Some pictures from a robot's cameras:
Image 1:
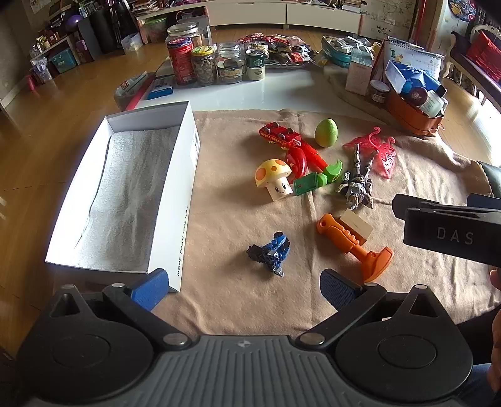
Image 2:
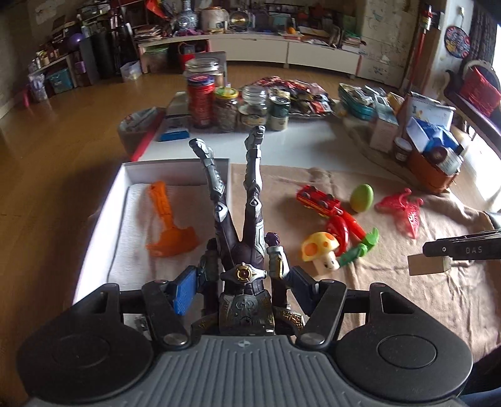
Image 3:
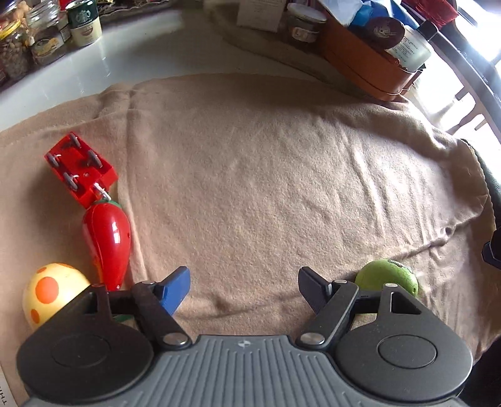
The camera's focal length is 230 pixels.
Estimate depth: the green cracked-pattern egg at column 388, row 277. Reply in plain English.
From where the picture was taken, the green cracked-pattern egg at column 388, row 277 is about 6.2 inches away.
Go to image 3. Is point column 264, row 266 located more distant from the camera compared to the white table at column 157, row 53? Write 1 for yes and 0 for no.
0
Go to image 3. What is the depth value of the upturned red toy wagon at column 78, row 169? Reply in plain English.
The distance from the camera to the upturned red toy wagon at column 78, row 169 is 6.0 inches.
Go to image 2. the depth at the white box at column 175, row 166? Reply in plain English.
The camera sees the white box at column 175, row 166 at a depth of 15.5 inches.
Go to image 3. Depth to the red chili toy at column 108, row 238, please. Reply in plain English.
In camera coordinates, the red chili toy at column 108, row 238 has a depth of 5.8 inches.
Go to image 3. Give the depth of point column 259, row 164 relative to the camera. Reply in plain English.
Point column 259, row 164 lies at roughly 8.8 inches from the camera.
